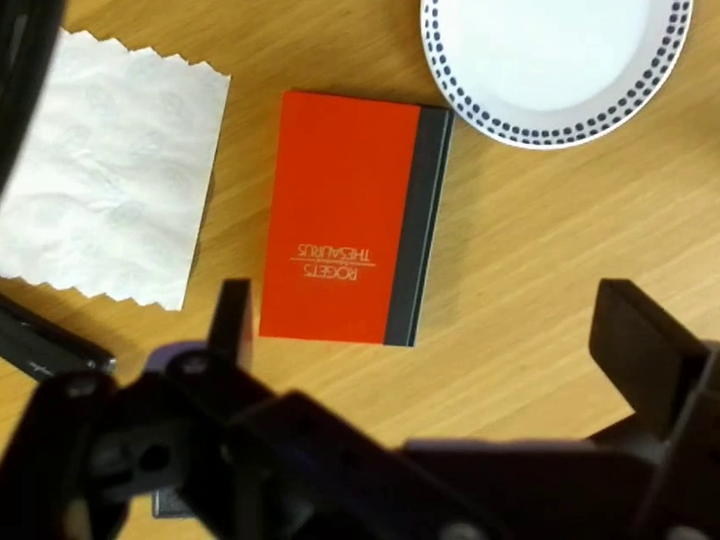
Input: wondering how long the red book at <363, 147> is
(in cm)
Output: 23.3 cm
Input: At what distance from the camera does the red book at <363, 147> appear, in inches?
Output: 22.8 in
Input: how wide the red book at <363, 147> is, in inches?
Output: 6.2 in
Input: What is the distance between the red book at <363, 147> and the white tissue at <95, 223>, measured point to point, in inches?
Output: 10.6 in
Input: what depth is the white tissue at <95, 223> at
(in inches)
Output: 24.2 in
